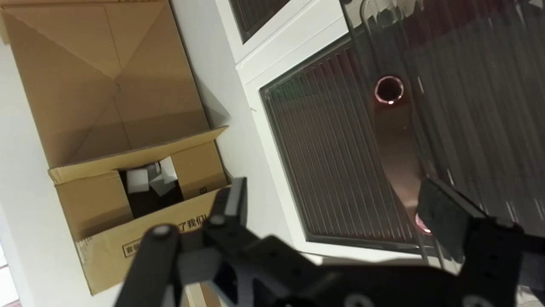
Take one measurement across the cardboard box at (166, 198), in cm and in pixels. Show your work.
True span ≈ 58.0 cm
Edges: (70, 232), (225, 178)
Span in the image = sqrt((225 - 70)^2 + (232 - 178)^2) = 164 px
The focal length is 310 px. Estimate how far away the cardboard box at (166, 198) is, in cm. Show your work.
Distance = focal length * true span / span in the image = 310 * 58.0 / 164 = 109.6 cm
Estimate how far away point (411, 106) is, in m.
0.25
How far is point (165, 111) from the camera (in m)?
1.21
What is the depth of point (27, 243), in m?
1.09
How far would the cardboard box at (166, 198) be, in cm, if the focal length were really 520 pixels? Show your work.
Distance = focal length * true span / span in the image = 520 * 58.0 / 164 = 183.9 cm
